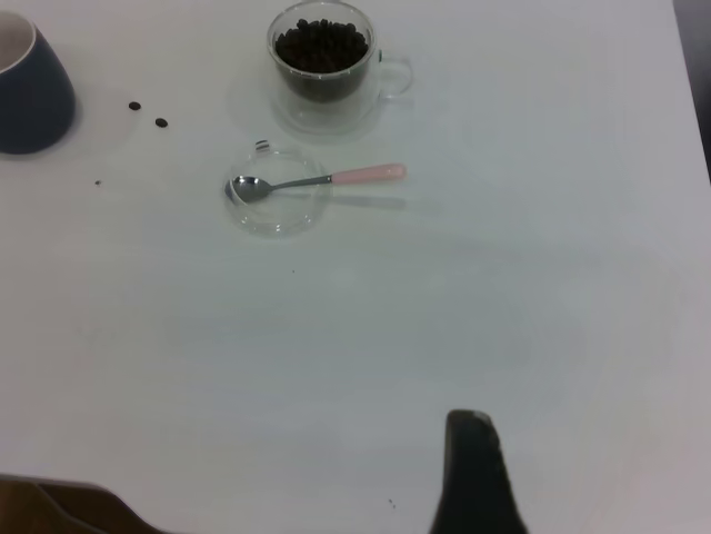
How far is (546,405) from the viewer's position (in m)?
0.482

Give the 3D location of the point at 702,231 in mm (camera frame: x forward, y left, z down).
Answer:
(554, -287, -33)

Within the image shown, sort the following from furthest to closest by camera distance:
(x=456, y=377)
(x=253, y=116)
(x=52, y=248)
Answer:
(x=253, y=116) > (x=52, y=248) > (x=456, y=377)

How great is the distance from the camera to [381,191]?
57.1cm

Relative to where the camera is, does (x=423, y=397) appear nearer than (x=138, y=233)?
Yes

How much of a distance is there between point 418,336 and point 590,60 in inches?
13.23

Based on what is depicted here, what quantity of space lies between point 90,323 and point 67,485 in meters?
0.118

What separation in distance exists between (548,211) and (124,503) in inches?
15.30

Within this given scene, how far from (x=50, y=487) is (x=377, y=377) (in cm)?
23.1

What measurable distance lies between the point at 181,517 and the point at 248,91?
373 millimetres

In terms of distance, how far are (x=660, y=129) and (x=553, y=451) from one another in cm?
31.7

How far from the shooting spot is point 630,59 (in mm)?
648

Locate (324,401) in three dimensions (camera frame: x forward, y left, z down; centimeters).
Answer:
(48.1, 1.7, 9.1)

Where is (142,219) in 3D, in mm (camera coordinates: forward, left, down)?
(553, 168, -43)

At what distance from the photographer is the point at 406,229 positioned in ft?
1.812

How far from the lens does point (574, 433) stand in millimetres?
472

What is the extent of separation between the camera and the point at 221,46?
0.650 metres

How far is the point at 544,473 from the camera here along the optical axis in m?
0.459

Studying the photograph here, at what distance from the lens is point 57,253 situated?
0.537 meters

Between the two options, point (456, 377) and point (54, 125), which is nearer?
point (456, 377)

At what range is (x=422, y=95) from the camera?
2.045 ft

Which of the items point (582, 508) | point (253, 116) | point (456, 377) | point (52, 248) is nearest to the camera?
point (582, 508)

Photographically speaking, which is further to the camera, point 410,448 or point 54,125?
point 54,125
